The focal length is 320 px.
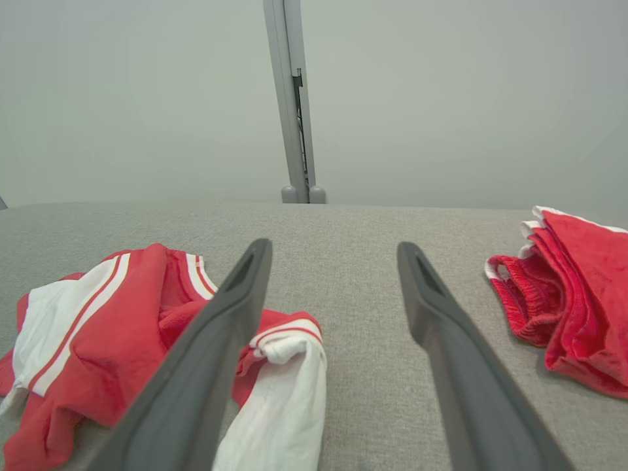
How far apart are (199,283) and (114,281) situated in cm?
7.5

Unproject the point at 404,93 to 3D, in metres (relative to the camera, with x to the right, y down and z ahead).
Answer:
(0.174, -0.275, 0.599)

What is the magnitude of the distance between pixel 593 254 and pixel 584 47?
1.580 feet

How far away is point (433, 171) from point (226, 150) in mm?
473

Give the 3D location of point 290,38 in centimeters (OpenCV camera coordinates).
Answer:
(-4.5, -37.2, 59.8)

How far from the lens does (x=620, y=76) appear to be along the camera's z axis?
49.1cm

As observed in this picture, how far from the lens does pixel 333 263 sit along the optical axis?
0.33 m

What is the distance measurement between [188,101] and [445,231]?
619 millimetres

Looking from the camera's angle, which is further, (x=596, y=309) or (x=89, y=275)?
(x=89, y=275)

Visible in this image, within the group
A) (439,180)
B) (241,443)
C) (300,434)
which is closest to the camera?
(300,434)

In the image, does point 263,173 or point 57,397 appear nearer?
point 57,397

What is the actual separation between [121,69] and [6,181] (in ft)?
2.05

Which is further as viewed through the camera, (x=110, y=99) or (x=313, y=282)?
(x=110, y=99)

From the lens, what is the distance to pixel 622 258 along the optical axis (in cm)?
22.8

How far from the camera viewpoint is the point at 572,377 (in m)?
0.20

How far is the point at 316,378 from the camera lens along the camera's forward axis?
15.9 centimetres

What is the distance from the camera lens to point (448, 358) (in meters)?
0.07

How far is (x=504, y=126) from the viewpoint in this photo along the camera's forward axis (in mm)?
586

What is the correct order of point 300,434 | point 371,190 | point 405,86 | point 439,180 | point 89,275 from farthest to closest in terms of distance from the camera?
point 371,190 > point 439,180 > point 405,86 > point 89,275 > point 300,434

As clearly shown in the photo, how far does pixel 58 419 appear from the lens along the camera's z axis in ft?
0.61

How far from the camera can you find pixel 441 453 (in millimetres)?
185

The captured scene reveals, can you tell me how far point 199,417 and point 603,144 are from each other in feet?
2.59

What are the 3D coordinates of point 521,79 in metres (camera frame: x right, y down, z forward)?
(0.371, -0.280, 0.535)
